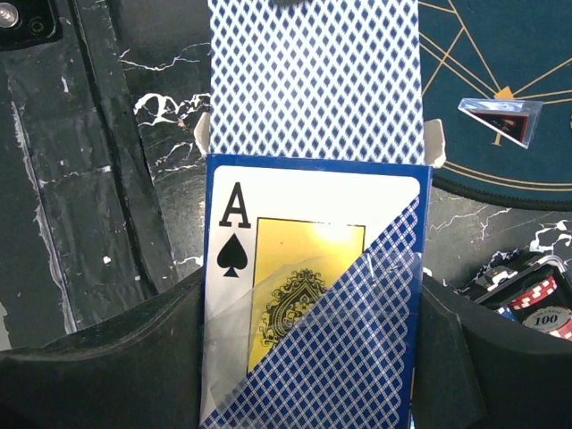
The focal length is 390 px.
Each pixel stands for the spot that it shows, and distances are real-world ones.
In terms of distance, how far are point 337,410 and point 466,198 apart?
274 mm

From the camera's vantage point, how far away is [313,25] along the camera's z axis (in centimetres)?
11.3

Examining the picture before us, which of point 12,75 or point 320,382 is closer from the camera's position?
point 320,382

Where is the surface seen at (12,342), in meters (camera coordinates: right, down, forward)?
(-0.232, 0.109, 0.343)

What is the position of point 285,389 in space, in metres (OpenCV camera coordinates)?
(0.000, 0.050, 0.110)

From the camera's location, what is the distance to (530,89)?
32.1 cm

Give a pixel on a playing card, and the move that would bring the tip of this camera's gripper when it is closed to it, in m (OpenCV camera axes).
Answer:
(291, 286), offset (-0.007, 0.000, -0.039)

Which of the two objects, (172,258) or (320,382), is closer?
(320,382)

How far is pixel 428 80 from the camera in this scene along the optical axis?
12.72 inches

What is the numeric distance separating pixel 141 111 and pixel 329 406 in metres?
0.30

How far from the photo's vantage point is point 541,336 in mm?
71

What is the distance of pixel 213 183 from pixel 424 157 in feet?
0.20

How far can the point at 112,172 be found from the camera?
1.123 feet

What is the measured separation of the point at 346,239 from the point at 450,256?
0.26 m

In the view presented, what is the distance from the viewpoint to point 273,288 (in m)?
0.11

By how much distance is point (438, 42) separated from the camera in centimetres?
32.2

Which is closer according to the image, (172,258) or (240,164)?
(240,164)

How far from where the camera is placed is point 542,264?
0.30 m
